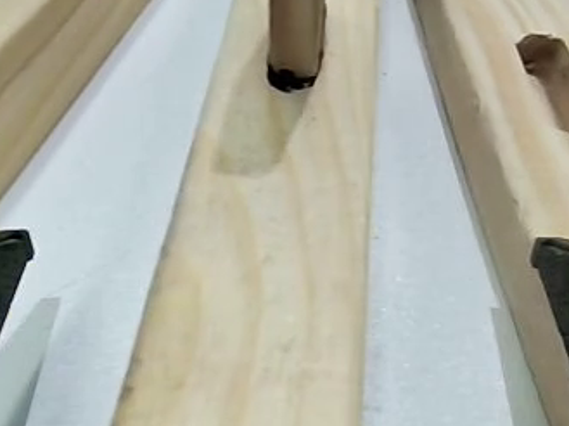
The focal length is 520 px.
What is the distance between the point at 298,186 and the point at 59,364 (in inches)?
2.25

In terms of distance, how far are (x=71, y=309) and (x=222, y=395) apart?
0.146 feet

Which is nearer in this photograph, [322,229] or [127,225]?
[322,229]

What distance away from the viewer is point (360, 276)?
88 millimetres

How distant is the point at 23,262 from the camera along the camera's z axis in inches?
3.45

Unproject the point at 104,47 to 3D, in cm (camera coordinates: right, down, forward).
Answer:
(-4.9, -4.5, 14.4)

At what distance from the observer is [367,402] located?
0.096 metres

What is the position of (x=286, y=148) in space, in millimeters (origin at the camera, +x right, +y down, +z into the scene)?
(0, -12, 100)

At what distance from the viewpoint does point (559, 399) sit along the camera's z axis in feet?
0.301

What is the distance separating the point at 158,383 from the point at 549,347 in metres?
0.067

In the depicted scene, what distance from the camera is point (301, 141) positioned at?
101mm

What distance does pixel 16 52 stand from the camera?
115 mm

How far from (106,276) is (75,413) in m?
0.027

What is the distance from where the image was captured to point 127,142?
12.9 cm

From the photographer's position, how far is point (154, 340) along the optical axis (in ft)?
0.266

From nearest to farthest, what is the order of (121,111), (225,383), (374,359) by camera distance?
(225,383) → (374,359) → (121,111)

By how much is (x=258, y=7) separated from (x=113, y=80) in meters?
0.045

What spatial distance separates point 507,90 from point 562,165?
2.1cm

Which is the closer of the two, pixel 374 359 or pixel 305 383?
pixel 305 383

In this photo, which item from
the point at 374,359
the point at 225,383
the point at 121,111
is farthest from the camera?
the point at 121,111

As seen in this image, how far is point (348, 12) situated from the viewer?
12.5 centimetres

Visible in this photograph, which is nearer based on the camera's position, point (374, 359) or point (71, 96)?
point (374, 359)

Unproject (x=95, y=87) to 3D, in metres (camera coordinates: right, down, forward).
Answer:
(-0.050, -0.033, 0.140)
